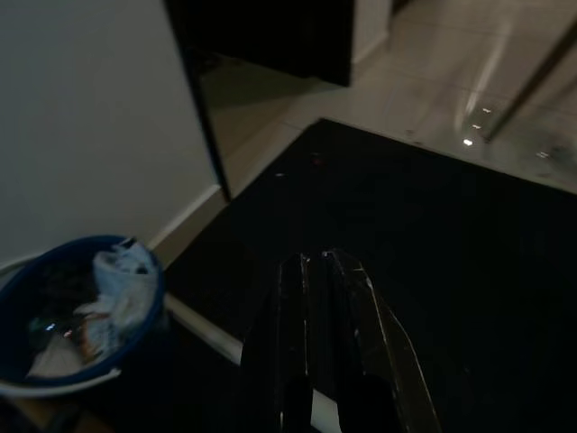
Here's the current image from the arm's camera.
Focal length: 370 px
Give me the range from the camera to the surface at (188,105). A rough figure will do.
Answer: 86 cm.
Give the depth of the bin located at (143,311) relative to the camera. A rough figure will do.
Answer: 60 cm.
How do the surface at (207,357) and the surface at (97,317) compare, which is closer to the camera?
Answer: The surface at (97,317).
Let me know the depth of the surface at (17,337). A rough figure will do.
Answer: 60 cm.
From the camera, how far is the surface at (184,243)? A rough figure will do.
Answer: 96 cm.
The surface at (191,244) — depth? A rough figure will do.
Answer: 98 cm.
